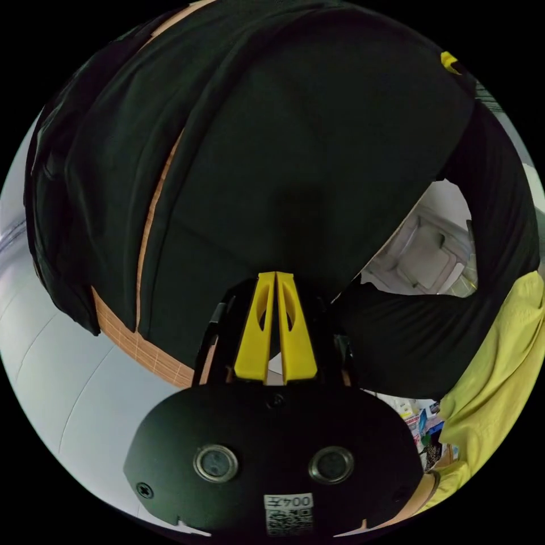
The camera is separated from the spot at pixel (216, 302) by 24.4 centimetres.
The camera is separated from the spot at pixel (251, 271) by 21.9 centimetres.
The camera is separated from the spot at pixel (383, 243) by 18.3 centimetres.
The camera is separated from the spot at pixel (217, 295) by 23.8 centimetres.
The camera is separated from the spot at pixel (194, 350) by 32.5 centimetres.
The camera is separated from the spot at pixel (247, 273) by 22.0 centimetres.
